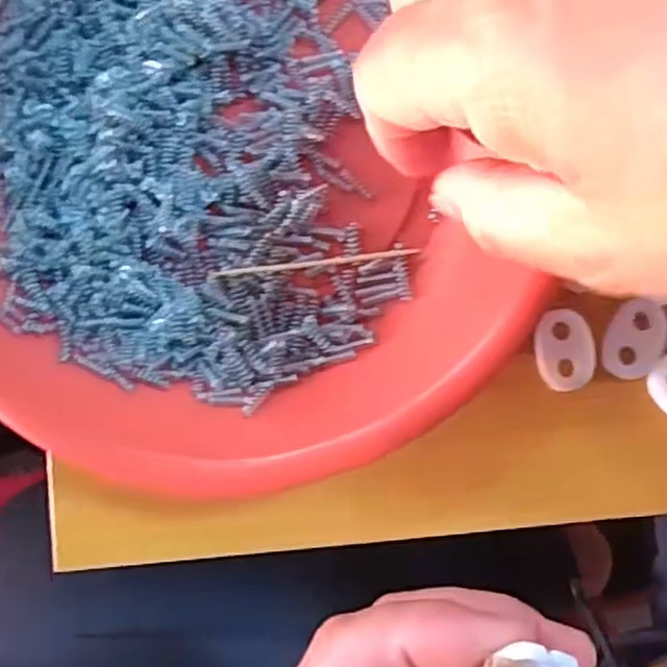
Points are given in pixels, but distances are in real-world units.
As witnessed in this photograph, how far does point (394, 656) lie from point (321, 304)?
0.314 ft

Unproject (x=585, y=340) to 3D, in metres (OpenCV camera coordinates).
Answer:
(0.069, 0.002, 0.196)

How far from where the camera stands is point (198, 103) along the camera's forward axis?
209 mm

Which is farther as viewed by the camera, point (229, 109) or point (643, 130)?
point (229, 109)

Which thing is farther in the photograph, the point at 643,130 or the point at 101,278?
the point at 101,278

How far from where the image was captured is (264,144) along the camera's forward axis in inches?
8.26

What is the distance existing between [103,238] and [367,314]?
0.078 m

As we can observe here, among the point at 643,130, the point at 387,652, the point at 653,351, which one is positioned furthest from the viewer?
the point at 653,351

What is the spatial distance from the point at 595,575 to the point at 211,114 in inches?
18.86

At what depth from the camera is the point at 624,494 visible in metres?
0.204

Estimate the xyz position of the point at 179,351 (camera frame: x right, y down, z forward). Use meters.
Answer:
(-0.043, 0.005, 0.204)

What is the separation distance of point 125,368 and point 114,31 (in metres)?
0.100

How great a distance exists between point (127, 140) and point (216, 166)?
26 millimetres

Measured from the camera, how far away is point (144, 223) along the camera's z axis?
0.208 m

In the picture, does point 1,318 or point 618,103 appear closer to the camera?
point 618,103

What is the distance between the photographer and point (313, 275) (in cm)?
20.5

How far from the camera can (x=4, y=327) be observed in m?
0.201

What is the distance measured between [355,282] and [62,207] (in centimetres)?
8.9

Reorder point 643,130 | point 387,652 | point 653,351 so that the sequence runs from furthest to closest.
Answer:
point 653,351 → point 387,652 → point 643,130

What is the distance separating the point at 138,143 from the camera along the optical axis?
0.684ft

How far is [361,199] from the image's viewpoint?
20.6 centimetres

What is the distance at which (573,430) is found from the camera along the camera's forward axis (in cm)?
20.3

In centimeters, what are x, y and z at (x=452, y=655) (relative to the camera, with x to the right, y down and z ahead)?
(2.4, 6.3, 14.3)
